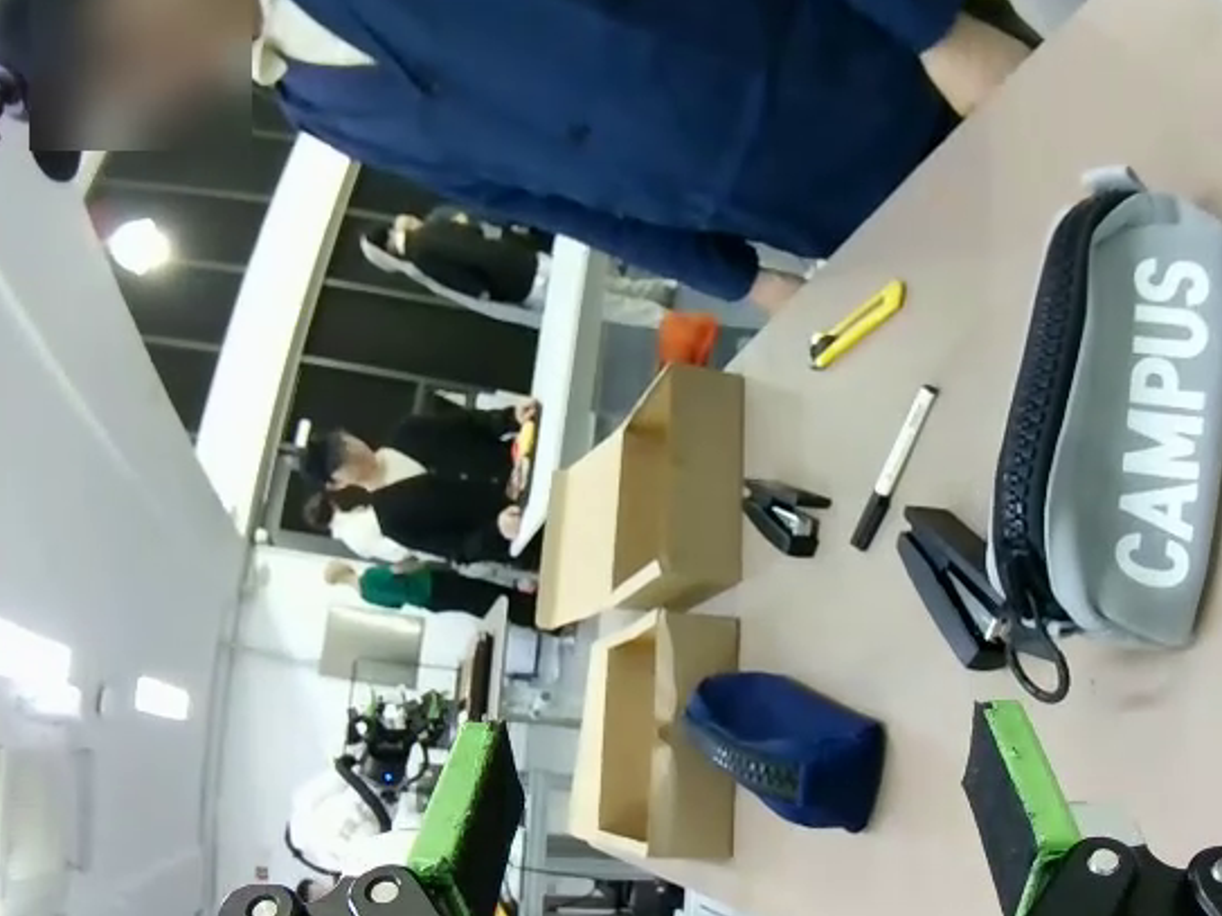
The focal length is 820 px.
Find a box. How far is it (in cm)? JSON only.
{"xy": [624, 815], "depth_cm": 89.7}
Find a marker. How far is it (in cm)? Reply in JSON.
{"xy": [878, 505], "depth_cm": 59.4}
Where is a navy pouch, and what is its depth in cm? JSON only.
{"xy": [804, 752], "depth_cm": 53.7}
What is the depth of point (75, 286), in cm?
232.2
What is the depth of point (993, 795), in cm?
12.0
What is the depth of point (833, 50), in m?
0.616
